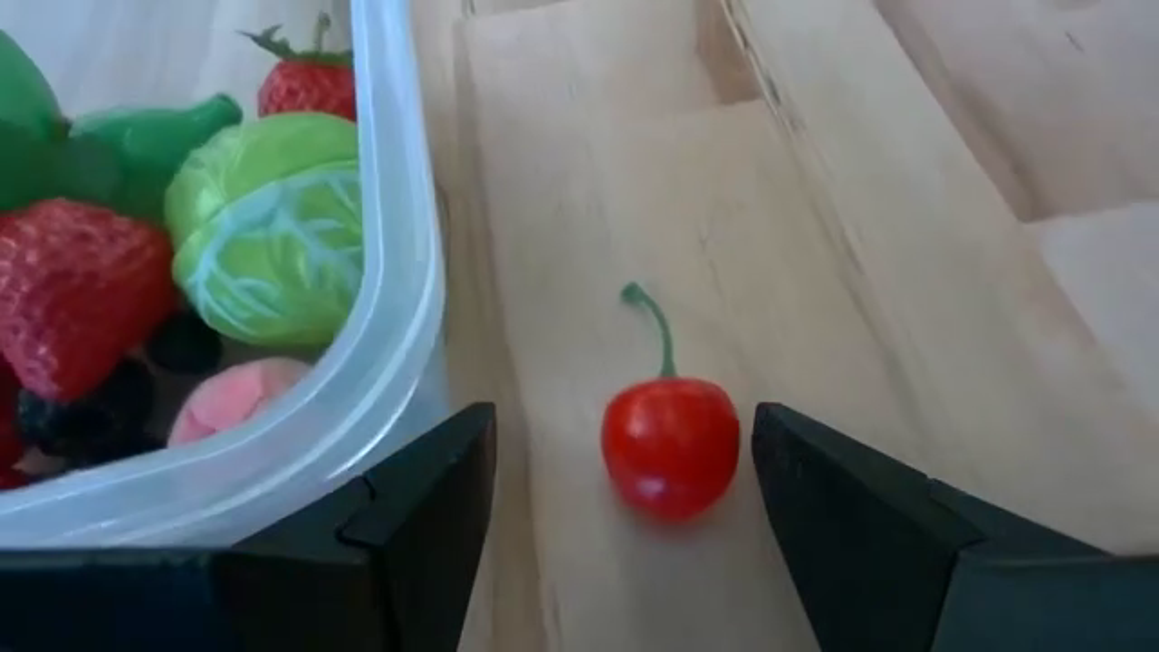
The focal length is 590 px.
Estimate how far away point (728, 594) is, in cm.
10.7
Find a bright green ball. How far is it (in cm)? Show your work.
Position in the image: (263, 198)
Edge pixels: (263, 118), (263, 345)
Apparent size = 345 - 118 = 227 px
True size: about 4.3 cm
Distance from the camera = focal length * true size / apparent size = 590 * 4.3 / 227 = 11.2 cm
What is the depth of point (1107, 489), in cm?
11.0
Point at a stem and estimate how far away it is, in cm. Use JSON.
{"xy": [634, 296], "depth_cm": 14.1}
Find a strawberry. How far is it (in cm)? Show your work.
Position in the image: (86, 259)
Edge pixels: (88, 205), (88, 392)
Apparent size = 392 - 205 = 187 px
True size: about 3.6 cm
Distance from the camera = focal length * true size / apparent size = 590 * 3.6 / 187 = 11.4 cm
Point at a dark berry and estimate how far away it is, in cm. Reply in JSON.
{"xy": [69, 428], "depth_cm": 10.7}
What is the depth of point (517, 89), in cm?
18.2
